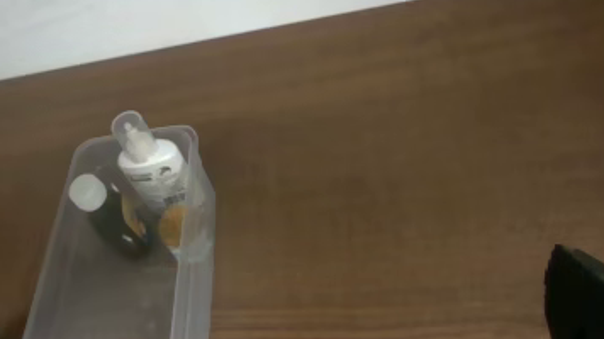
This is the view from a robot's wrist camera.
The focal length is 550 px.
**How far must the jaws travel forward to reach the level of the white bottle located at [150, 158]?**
around 14.9 inches

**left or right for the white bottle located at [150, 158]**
left

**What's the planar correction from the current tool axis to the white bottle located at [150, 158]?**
3.4 inches to the left / 8.2 inches down

